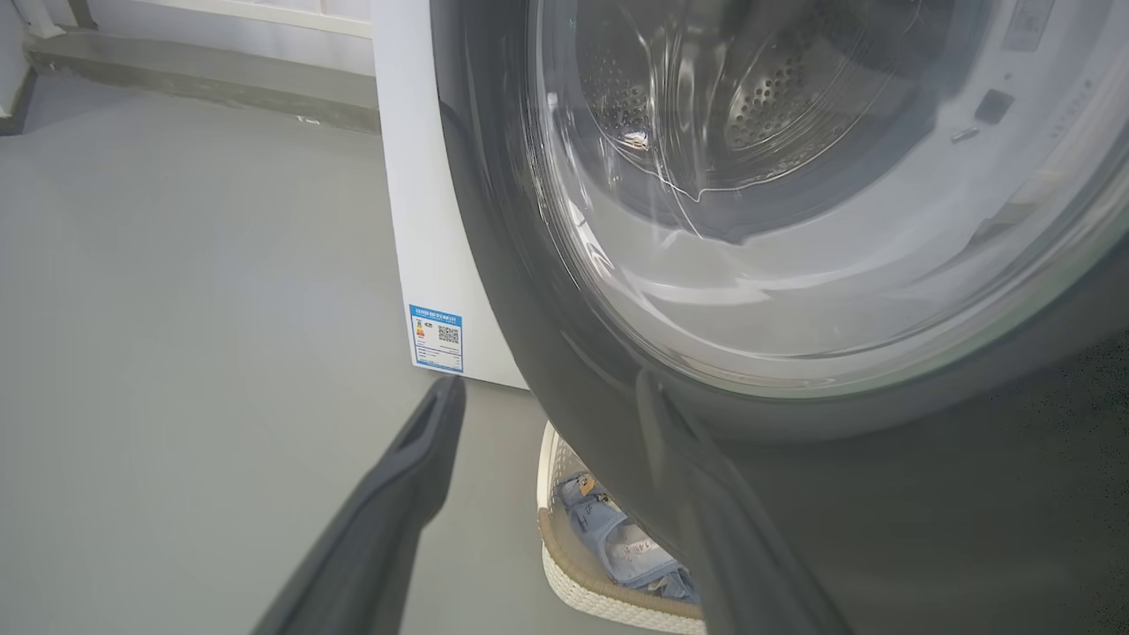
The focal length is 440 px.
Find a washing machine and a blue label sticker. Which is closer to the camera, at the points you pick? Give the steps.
Washing machine: at (773, 199), depth ≈ 40.1 cm
Blue label sticker: at (437, 327), depth ≈ 51.9 cm
Comparison: 40.1 < 51.9
Closer to the camera: washing machine
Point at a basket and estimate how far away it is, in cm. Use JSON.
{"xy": [582, 585], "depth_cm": 32.6}
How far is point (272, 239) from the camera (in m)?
0.75
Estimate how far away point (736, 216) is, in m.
0.41
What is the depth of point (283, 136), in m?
1.04
